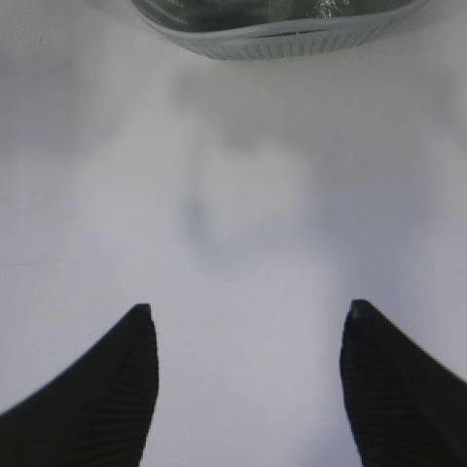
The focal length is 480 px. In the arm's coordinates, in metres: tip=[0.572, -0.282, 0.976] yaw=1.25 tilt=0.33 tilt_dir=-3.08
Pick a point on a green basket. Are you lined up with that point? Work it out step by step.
Green basket: at (278, 37)
Where the gripper would land: (276, 221)
Gap right in the image ≈ 0.004 m
Gap up in the image ≈ 0.094 m
Image right, in the arm's axes = (cos(yaw), sin(yaw)) = (cos(1.25), sin(1.25)) = (0.315, 0.949)
Image up, in the arm's axes = (-sin(yaw), cos(yaw)) = (-0.949, 0.315)
Move = gap right × image right + gap up × image up = 0.004 × (0.315, 0.949) + 0.094 × (-0.949, 0.315) = (-0.088, 0.033) m
New position = tip + move = (0.572, -0.282) + (-0.088, 0.033) = (0.484, -0.249) m
Distance to move = √((-0.088)² + 0.033²) = 0.094 m
Lined up (within 0.02 m)? 0.094 ≥ 0.02, so no
